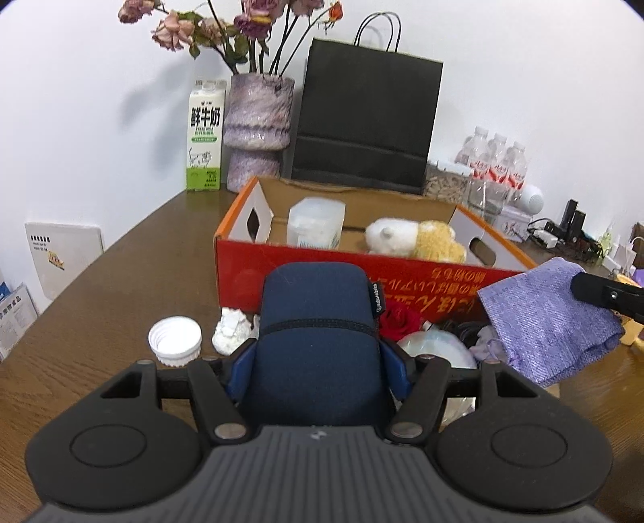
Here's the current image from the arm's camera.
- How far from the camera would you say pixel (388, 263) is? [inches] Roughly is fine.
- Looks like 9 inches.
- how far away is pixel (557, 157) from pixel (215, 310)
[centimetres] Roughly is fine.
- My estimate is 92 centimetres.
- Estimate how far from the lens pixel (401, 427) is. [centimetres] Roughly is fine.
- The camera is 6 centimetres from pixel (401, 427).
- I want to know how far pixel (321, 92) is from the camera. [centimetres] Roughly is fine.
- I'd estimate 48 centimetres.
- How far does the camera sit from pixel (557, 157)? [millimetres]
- Close to 610 millimetres.
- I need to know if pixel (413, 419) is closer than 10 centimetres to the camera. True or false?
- true
